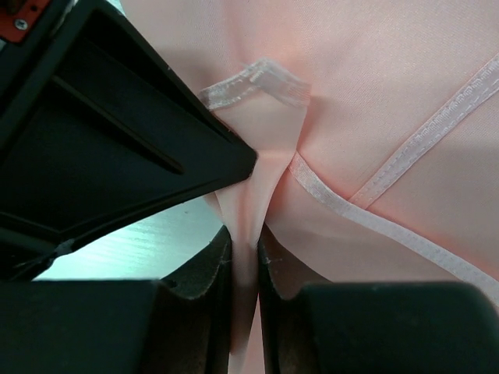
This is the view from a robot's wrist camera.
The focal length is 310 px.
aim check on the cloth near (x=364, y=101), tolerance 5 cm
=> no
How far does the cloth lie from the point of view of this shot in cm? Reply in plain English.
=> 11.5 cm, roughly.
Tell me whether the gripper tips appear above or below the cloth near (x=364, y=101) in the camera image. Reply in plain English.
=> In the camera image, the gripper tips are below the cloth near (x=364, y=101).
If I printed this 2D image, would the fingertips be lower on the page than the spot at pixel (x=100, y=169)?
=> Yes.
